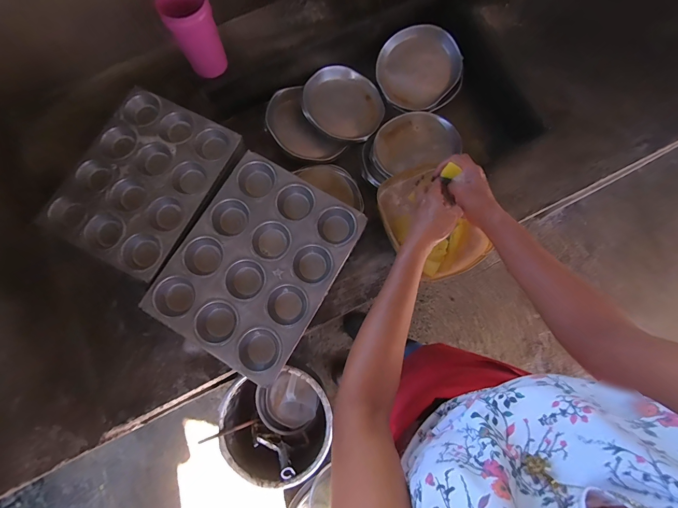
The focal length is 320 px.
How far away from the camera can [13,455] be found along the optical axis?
388 mm

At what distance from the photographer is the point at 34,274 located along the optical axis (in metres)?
0.541

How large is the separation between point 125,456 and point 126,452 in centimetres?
1.6

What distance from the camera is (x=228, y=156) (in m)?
0.598

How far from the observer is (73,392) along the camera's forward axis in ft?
1.705

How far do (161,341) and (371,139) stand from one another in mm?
624

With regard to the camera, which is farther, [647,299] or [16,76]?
[647,299]

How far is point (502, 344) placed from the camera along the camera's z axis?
1.307m

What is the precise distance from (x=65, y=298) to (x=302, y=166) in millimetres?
535

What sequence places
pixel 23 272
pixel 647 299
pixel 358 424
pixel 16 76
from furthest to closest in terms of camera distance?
pixel 647 299 > pixel 16 76 > pixel 23 272 > pixel 358 424

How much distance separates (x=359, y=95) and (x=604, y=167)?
0.566m

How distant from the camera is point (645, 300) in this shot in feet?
4.358

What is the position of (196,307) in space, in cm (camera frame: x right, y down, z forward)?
(-24.1, 9.0, 53.5)

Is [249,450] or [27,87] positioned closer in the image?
[27,87]

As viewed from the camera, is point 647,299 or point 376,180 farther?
point 647,299

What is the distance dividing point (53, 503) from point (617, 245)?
8.445 ft

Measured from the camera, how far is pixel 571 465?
0.197 meters

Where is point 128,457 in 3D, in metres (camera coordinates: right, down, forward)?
(-0.836, 0.811, 1.254)

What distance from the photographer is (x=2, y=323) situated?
1.508 feet

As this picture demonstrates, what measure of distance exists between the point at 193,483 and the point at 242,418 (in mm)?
477

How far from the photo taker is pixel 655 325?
130.8cm

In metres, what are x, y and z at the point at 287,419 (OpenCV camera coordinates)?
(-0.179, 0.572, 1.093)

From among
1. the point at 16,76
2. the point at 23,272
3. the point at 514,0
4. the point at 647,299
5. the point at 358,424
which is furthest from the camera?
the point at 647,299
